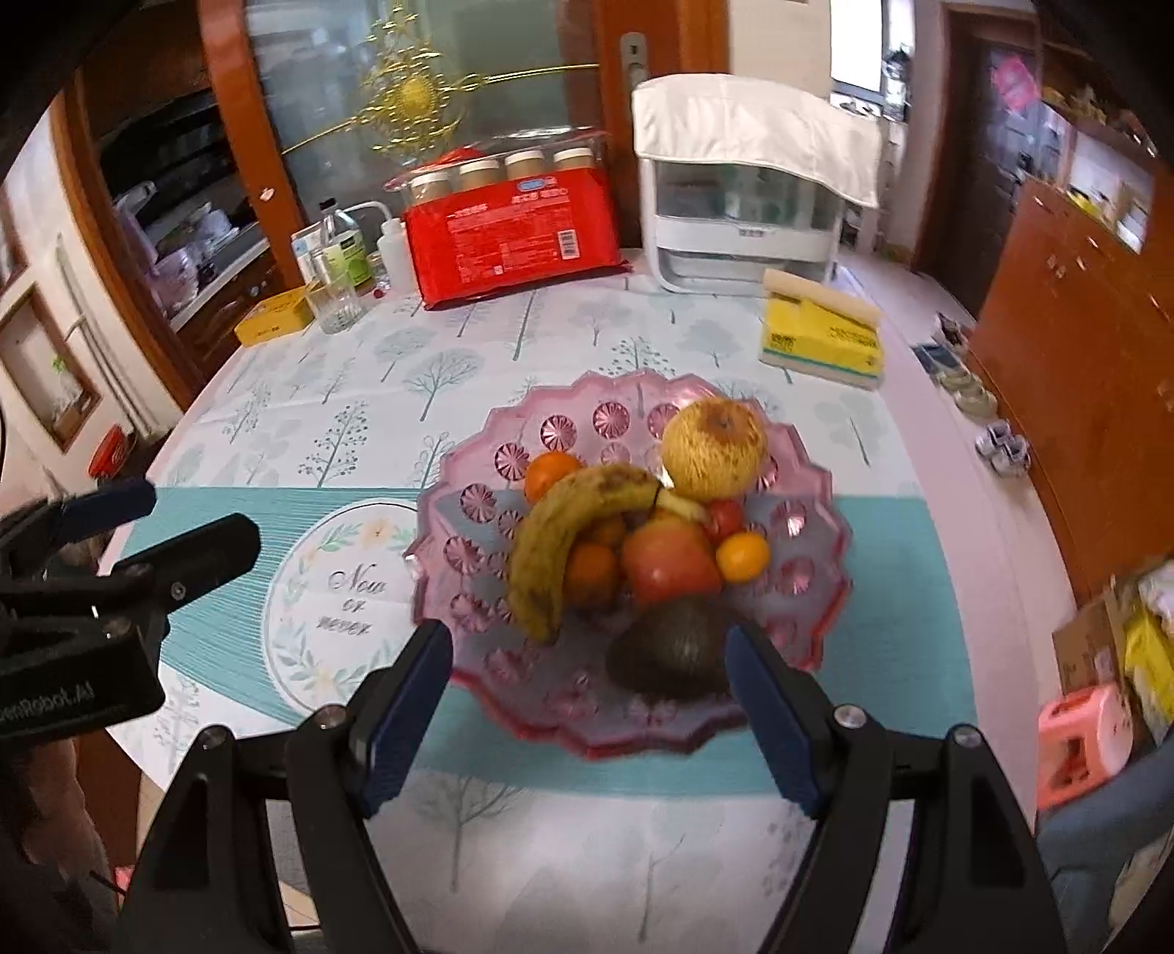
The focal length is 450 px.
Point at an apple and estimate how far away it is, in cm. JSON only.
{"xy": [666, 558], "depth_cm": 25.7}
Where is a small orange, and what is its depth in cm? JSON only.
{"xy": [548, 468], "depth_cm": 31.3}
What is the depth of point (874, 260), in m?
2.210
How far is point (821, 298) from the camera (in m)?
0.390
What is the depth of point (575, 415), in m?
0.348
